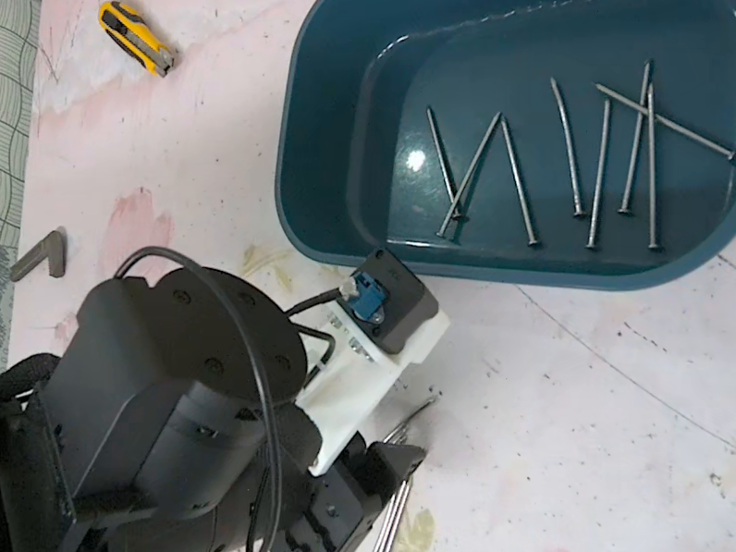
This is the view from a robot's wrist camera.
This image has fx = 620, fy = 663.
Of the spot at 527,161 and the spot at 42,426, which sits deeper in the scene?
spot at 527,161
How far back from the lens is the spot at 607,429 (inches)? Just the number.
12.9
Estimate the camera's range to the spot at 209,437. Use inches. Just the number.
7.4
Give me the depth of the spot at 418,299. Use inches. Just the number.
10.5
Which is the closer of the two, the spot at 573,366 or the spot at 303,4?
spot at 573,366
